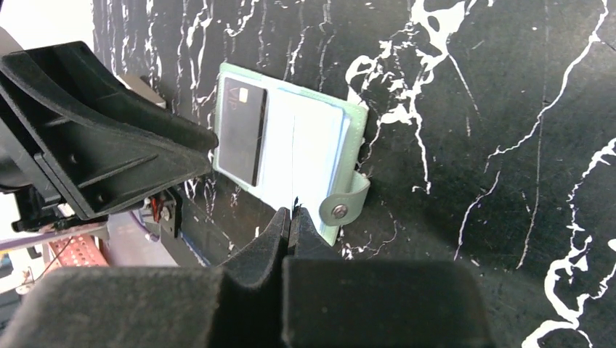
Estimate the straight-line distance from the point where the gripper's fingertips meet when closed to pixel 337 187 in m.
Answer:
0.067

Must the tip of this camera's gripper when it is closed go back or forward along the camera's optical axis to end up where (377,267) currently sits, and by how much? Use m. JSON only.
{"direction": "back", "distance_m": 0.116}

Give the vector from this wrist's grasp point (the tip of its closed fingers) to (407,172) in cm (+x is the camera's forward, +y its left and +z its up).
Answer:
(3.3, -6.5, 2.0)

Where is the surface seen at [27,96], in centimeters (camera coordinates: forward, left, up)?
(16.8, 15.1, 4.4)

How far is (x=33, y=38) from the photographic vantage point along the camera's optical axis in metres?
0.537

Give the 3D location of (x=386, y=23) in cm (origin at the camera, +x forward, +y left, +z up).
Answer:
(17.5, -4.4, 8.6)

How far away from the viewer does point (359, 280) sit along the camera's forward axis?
0.032 meters

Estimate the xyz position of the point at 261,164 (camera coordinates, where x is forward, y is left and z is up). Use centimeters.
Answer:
(26.3, 3.9, 1.0)

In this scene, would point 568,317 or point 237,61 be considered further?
point 237,61

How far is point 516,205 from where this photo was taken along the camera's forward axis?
147 millimetres

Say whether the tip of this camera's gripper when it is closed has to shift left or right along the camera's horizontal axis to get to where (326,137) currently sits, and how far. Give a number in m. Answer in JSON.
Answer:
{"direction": "right", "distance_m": 0.020}

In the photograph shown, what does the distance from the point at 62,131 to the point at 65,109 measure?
18 mm

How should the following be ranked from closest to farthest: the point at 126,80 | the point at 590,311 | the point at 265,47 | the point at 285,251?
the point at 285,251 < the point at 590,311 < the point at 265,47 < the point at 126,80

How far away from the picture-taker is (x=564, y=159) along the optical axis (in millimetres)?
132

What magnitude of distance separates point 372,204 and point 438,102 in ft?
0.243

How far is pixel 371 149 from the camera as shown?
0.197 m

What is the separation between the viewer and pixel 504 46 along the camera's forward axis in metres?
0.139

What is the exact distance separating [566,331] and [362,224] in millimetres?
114

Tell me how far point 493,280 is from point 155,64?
41.7 cm

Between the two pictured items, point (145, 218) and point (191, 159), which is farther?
point (145, 218)

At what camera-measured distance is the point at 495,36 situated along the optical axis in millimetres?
141

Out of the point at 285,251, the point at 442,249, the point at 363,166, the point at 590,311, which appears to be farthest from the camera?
the point at 363,166

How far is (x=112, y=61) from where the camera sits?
19.70 inches

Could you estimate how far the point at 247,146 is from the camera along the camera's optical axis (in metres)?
0.266

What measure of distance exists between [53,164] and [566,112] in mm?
262

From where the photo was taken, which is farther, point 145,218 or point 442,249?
point 145,218

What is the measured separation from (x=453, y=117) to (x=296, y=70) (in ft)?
0.385
